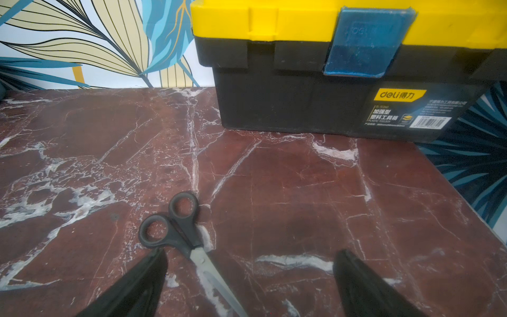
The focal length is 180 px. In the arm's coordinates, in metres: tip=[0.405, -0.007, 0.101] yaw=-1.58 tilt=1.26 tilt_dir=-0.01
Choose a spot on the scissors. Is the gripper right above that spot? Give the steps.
Scissors: pixel (183, 239)
Spot straight below the gripper: (249, 294)
Gap right in the image ≈ -0.066 m
Gap up in the image ≈ 0.040 m
Image right, in the arm's axes = (cos(yaw), sin(yaw)) = (cos(-1.58), sin(-1.58)) = (-0.009, -1.000)
Image up, in the arm's axes = (-sin(yaw), cos(yaw)) = (1.000, -0.009)
Move = gap right * image right + gap up * image up = -0.066 * (-0.009, -1.000) + 0.040 * (1.000, -0.009) = (0.041, 0.066) m
New position = tip + move = (0.405, -0.007) + (0.041, 0.066) = (0.446, 0.059) m
Length of the move = sqrt(0.041^2 + 0.066^2) = 0.078 m
Lined up (within 0.02 m)? 0.078 >= 0.02, so no
